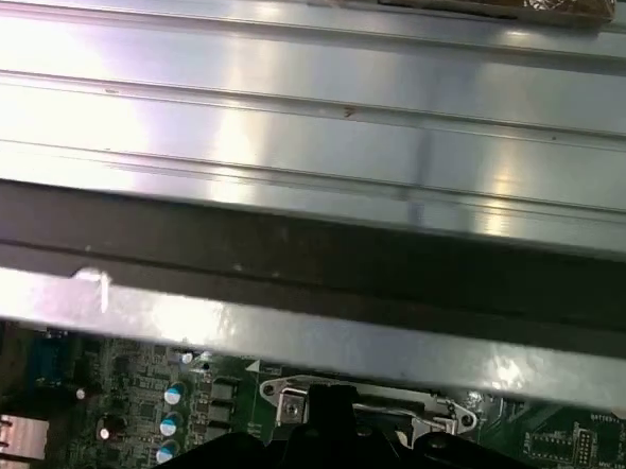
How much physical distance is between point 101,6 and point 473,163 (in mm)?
222

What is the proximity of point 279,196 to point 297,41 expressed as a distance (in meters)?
0.086

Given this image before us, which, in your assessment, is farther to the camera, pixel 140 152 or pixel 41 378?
pixel 140 152

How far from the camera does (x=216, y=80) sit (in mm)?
231

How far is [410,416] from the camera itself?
196 mm

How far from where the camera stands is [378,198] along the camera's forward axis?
0.765 feet

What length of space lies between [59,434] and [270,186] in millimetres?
159

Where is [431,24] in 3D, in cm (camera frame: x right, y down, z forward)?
(6.5, -11.5, 23.2)

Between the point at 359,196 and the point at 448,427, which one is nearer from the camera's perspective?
the point at 448,427

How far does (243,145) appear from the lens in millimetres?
234

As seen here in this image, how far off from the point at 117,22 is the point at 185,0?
39 millimetres

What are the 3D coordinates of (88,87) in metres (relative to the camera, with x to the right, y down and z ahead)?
(-0.123, -0.081, 0.228)

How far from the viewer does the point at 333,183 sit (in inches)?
9.32

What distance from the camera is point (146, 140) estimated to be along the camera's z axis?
0.754 feet

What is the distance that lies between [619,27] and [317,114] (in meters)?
0.166

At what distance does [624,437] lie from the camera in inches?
7.70

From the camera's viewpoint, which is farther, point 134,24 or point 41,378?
point 134,24

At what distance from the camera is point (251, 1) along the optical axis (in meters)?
0.233

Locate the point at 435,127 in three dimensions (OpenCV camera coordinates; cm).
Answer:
(6.7, -5.9, 23.3)

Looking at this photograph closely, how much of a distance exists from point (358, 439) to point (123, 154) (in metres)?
0.193

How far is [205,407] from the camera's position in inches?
8.00
